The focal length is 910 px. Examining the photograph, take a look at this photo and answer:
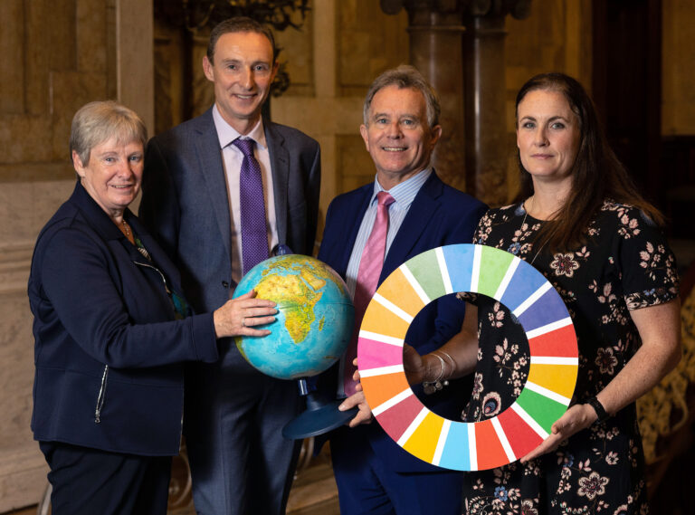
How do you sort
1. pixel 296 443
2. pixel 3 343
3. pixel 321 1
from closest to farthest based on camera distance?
pixel 296 443 → pixel 3 343 → pixel 321 1

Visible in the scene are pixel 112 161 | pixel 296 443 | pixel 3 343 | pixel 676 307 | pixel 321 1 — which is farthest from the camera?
pixel 321 1

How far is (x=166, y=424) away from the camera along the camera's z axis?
265cm

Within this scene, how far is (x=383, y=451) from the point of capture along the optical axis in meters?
2.74

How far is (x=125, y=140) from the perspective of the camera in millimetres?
2648

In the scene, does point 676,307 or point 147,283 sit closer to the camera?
point 676,307

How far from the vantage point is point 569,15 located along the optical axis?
10734 mm

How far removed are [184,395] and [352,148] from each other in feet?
19.6

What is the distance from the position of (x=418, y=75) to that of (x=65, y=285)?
123cm

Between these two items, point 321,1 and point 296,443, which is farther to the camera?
point 321,1

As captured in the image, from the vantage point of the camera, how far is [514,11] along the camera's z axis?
7395 millimetres

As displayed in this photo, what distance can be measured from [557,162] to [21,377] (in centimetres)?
333

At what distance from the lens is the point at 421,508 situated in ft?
8.79

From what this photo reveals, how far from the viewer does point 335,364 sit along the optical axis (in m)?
2.90

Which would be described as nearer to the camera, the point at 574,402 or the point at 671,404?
the point at 574,402

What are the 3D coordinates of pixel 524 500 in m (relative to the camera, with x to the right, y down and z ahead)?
(0.45, 0.62, 2.31)

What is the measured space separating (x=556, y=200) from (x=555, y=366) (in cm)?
44

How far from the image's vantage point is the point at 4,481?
4.54m

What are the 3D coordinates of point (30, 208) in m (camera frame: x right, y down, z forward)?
(-1.62, -0.25, 4.64)

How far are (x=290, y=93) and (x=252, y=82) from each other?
17.0ft

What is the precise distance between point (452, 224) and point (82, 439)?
123cm

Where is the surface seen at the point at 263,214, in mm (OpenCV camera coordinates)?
(-286, -148, 3094)

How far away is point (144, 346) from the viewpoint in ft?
8.22
